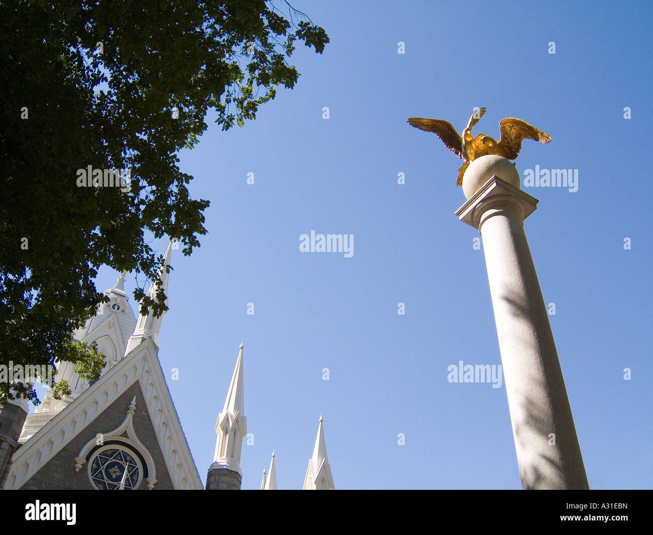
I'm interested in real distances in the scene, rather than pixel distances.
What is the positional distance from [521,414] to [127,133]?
23.8 ft

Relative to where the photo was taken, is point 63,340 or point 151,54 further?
point 63,340

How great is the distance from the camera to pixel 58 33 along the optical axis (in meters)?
7.82

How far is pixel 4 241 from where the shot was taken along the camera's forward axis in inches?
308

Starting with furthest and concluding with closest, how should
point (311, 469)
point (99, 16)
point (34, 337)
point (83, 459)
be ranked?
point (311, 469) → point (83, 459) → point (34, 337) → point (99, 16)

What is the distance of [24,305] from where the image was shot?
383 inches

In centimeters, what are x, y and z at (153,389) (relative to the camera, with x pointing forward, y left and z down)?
(2394, 800, 565)

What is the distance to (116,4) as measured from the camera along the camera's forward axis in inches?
288

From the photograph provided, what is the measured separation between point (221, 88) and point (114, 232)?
9.79ft

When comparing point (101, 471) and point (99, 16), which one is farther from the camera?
point (101, 471)

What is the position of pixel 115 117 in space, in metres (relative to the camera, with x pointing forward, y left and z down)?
(8.51, 3.48, -2.47)

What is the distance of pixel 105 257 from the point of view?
855 centimetres

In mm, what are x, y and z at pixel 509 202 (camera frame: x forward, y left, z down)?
(7223, -2554, -917)

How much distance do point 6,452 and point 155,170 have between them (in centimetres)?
1558

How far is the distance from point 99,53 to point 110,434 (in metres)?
17.0

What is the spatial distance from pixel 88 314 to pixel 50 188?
150 inches

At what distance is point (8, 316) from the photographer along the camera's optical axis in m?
8.80

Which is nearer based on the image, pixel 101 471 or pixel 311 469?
pixel 101 471

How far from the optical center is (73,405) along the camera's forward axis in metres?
21.1

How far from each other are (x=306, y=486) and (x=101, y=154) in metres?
24.3

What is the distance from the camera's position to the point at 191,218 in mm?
8773

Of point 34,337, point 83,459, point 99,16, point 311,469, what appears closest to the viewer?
point 99,16

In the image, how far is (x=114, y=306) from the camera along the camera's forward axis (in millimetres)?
45562
